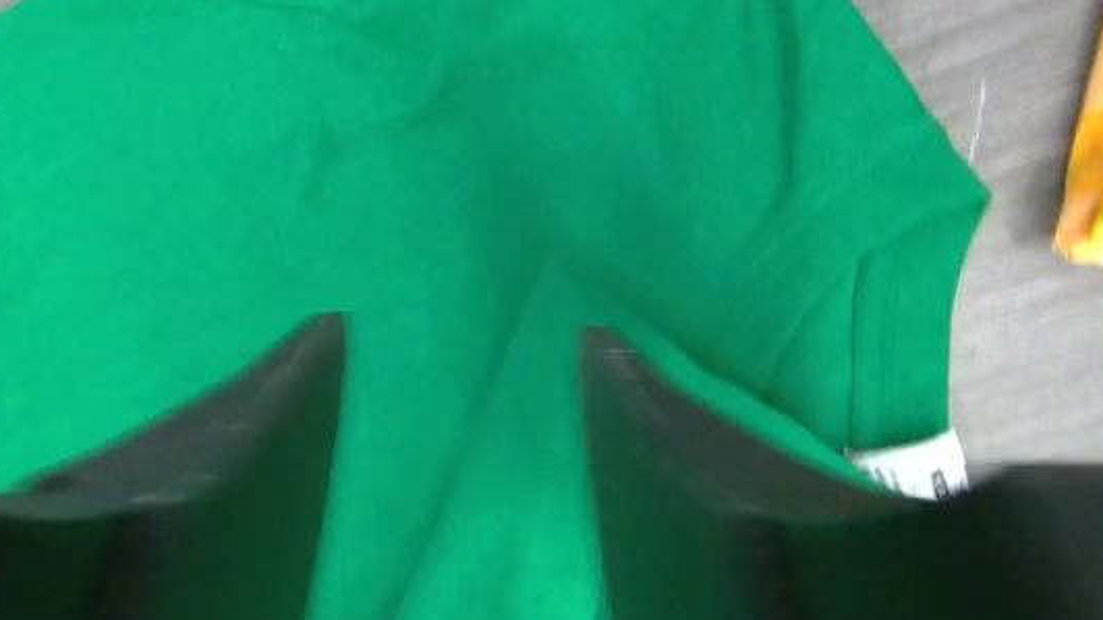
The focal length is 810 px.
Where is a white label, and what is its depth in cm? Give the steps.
Pixel: (929, 471)
Opposite edges: (876, 480), (965, 461)
Apparent span = √((965 - 876)² + (480 - 461)²) = 91 px
True span ≈ 2.4 cm
Depth = focal length · true span / apparent span = 810 · 2.4 / 91 = 21.4 cm
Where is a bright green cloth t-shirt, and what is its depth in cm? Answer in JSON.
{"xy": [450, 50], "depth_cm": 25.0}
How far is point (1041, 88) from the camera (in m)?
0.22
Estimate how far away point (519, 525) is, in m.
0.26
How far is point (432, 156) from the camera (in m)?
0.26
